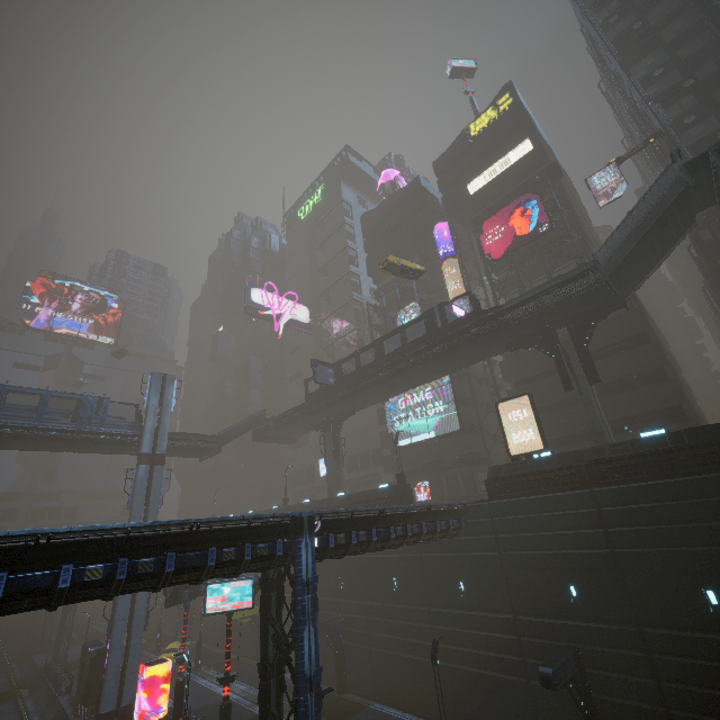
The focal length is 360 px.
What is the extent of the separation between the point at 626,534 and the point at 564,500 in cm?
293

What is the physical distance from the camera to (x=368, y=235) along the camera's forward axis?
57.0 m

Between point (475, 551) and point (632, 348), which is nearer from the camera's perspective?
point (475, 551)

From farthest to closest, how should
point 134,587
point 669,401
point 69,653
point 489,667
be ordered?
point 69,653 > point 669,401 > point 489,667 > point 134,587

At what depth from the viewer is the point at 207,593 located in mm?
19391

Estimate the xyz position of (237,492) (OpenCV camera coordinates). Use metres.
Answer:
(-26.23, 28.41, 77.38)

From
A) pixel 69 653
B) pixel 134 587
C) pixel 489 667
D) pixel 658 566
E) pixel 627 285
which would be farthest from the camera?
pixel 69 653

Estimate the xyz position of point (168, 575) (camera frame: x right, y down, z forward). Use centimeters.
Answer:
(-611, 686, 1146)

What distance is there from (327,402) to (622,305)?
1042 inches

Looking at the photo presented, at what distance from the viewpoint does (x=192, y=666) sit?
120ft

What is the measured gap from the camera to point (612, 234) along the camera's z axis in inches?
856

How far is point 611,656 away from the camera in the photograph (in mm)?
16797

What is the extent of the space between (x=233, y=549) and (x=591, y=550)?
57.0 feet

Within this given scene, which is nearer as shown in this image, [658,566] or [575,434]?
[658,566]

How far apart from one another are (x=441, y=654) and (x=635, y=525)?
46.8 ft

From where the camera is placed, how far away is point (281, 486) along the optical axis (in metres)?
70.6

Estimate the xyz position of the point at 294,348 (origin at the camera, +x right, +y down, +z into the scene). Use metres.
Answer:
(-13.61, -2.44, 74.44)

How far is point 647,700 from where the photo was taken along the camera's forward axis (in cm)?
1565

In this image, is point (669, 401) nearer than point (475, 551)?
No

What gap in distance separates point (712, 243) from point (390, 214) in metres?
36.9

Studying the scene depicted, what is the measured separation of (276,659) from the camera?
49.3ft

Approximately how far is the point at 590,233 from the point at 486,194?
12049 mm

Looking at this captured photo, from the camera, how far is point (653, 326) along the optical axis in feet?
98.8
